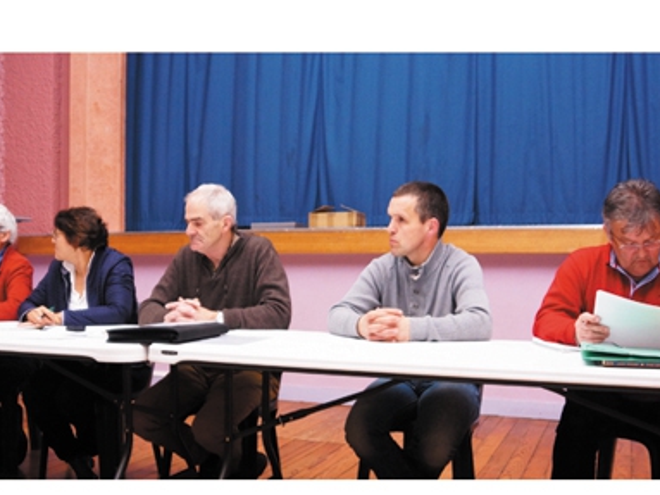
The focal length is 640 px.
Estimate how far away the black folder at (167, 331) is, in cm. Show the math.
Endpoints: (107, 336), (227, 331)
True span ≈ 28.7 cm
Apparent span = √((227 - 107)² + (336 - 331)²) = 120 px
Depth = focal length × true span / apparent span = 640 × 28.7 / 120 = 153.1 cm
